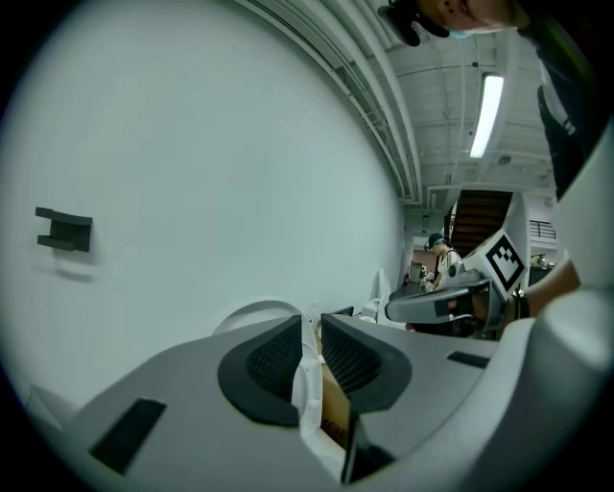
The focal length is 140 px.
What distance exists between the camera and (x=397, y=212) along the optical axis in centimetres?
283.6

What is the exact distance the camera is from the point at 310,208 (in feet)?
2.545

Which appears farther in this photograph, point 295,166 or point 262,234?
point 295,166

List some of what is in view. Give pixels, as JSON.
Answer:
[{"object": "ceiling strip lamp", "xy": [486, 114]}]

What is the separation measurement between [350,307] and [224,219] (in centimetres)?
98.4

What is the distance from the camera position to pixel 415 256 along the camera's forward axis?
185.47 inches

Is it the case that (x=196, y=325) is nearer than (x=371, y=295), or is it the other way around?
(x=196, y=325)

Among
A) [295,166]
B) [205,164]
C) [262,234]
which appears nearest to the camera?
[205,164]

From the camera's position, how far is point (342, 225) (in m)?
1.034

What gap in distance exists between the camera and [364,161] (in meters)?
1.318

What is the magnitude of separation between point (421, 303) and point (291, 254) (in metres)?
0.612

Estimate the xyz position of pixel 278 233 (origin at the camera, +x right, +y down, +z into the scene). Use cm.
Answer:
(-13.8, -4.8, 64.0)

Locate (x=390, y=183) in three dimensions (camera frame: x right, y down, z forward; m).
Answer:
(1.454, -1.099, 2.276)

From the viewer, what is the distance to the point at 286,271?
0.689 meters

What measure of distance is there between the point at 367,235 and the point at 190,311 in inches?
59.02

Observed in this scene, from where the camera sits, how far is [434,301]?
0.400 ft

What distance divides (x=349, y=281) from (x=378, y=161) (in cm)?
165.3

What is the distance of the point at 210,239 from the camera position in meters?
0.436
